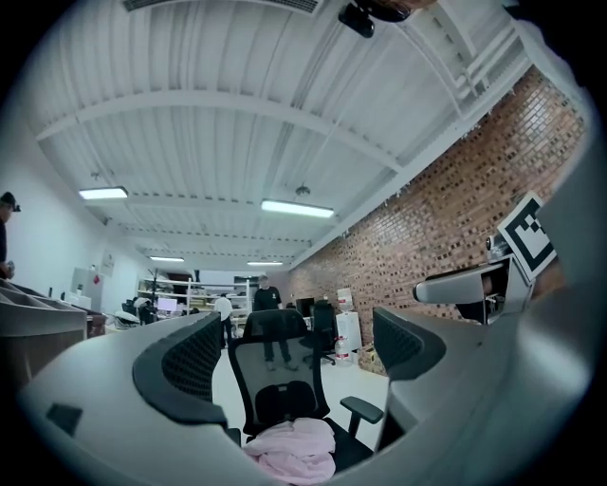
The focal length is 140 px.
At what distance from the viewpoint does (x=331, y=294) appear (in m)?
3.31

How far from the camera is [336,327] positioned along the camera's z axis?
8.364 feet

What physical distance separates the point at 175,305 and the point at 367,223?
5483 millimetres

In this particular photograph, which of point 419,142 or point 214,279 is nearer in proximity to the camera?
point 419,142

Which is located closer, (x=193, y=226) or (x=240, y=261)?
(x=193, y=226)

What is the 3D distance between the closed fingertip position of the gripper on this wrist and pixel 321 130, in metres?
1.73

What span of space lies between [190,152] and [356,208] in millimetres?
3015

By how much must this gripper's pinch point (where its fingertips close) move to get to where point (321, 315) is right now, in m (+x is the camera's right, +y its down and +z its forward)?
(0.377, 1.444, 2.538)

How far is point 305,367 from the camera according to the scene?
0.65m

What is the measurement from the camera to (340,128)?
1412 mm

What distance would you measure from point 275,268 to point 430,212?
17.941ft

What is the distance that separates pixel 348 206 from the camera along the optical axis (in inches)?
117.58

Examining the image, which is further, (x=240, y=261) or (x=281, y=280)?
(x=281, y=280)

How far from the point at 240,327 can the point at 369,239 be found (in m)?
4.65

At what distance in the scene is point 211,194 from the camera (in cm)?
221.0

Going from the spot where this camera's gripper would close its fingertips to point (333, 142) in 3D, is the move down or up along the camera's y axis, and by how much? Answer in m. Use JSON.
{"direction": "up", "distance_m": 1.332}

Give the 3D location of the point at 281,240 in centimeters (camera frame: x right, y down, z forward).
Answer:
(-63.1, -0.5, 434.0)

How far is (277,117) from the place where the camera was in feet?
3.72

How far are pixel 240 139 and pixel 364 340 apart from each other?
3692mm

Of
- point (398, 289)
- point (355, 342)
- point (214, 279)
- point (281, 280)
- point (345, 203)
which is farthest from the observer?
point (281, 280)

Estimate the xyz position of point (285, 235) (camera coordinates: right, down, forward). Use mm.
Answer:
(-456, -142, 4083)

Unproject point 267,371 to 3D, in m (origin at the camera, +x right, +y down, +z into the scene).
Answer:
(-0.180, 0.696, 0.590)

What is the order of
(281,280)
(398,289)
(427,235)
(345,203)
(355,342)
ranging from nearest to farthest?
(427,235) < (398,289) < (355,342) < (345,203) < (281,280)

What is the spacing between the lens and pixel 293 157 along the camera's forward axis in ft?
5.91

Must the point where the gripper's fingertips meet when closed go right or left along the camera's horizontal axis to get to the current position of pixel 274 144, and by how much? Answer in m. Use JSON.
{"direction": "left", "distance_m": 0.352}

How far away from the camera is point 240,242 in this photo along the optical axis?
3.99 metres

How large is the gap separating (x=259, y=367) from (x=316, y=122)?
206.5cm
